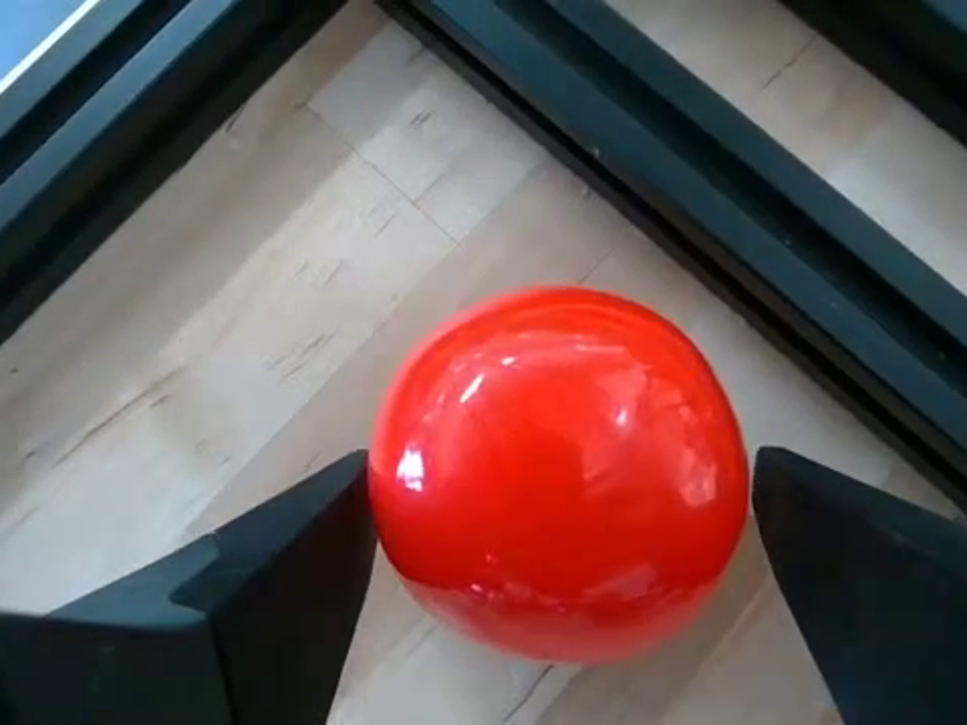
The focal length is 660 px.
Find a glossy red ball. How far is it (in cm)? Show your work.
Location: (557, 470)
Opposite edges: (391, 388), (728, 557)
Size in pixels = √((728 − 391)² + (557 − 388)²) = 377 px
Physical size ≈ 5.1 cm
Depth = focal length × physical size / size in pixels = 660 × 5.1 / 377 = 8.9 cm
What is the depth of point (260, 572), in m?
0.07
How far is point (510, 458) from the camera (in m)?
0.08
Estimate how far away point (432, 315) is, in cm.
12.8
